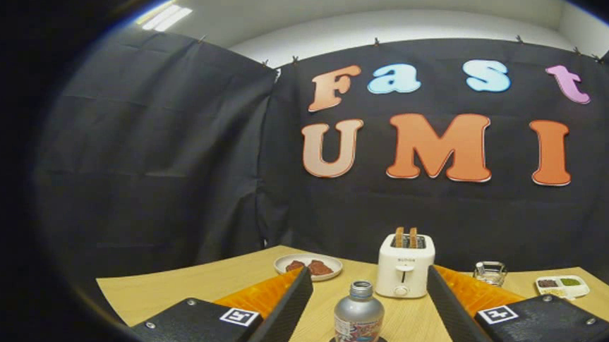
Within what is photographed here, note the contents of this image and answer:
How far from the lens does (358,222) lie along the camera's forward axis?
0.821 metres

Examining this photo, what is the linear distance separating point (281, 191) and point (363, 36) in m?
1.118

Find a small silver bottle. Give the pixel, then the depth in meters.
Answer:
(358,318), 0.219 meters

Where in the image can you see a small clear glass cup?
(490, 273)

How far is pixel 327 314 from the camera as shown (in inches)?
15.35

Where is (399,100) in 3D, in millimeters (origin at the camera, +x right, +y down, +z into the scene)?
(329, -305, 760)

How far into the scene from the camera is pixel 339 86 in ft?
3.064

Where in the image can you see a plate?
[308,266]

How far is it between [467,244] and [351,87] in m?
0.822

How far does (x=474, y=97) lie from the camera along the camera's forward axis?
58.9 centimetres

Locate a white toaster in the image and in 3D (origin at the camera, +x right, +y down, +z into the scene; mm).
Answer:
(404,264), at (197, 219, 402)

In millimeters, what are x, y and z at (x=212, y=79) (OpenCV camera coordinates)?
(-456, -484, 939)

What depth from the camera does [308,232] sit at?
0.968 meters

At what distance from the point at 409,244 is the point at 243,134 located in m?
0.894

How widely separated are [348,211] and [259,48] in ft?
5.814

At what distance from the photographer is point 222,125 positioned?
98.6cm

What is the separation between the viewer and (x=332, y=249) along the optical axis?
34.82 inches

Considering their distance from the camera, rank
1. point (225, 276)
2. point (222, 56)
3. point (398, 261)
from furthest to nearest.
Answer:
point (222, 56)
point (225, 276)
point (398, 261)

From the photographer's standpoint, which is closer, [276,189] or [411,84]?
[411,84]

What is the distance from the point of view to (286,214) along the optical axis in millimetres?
1043

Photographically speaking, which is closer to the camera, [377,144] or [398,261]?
[398,261]

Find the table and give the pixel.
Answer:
[173,286]

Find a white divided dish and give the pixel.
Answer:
(562, 285)
